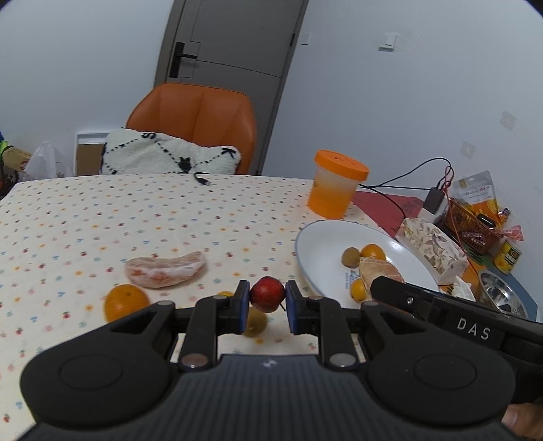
how far is the orange chair at column 197, row 118 from the patterned box at column 431, row 249 in real life
Use centimeters. Use a full sentence. The distance of the patterned box at column 431, row 249 from the orange chair at column 197, row 118 is about 83.4 cm.
Give me the depth of the kiwi at column 255, row 322. Use centimeters. Use a full sentence. The kiwi at column 255, row 322 appears at a camera distance of 20.2 cm.
How far off is the orange chair at column 197, row 118 from whoever took this picture, in centimeters? Use a full sentence. The distance from the camera to the orange chair at column 197, row 118 comes out to 83.5 cm.
Which object lies further away from the lens, the patterned box at column 431, row 249 or the small red fruit at column 267, row 293? Use a full sentence. Of the patterned box at column 431, row 249 and the small red fruit at column 267, row 293, the camera is farther from the patterned box.
How far away from the viewer does the red basket at column 475, row 223 sit, in centimeters? Use a full sentence. The distance between the lens and the red basket at column 475, row 223 is 55.0 cm.
Farther one, the orange-lidded jar at column 336, row 184 or the white plate at column 319, row 233? Use a full sentence. Seen from the camera, of the orange-lidded jar at column 336, row 184 and the white plate at column 319, row 233 the further one is the orange-lidded jar.
Quick one: depth of the spot at pixel column 337, row 312, in centimeters? Use a full sentence. The image puts the spot at pixel column 337, row 312 at a depth of 9.1 cm.
Quick check: how far is the spot at pixel column 168, row 23 from the small red fruit at column 267, row 293, in centimeters? Use a full sentence. The direct distance between the spot at pixel column 168, row 23 and the small red fruit at column 267, row 293 works out to 163.7 cm.
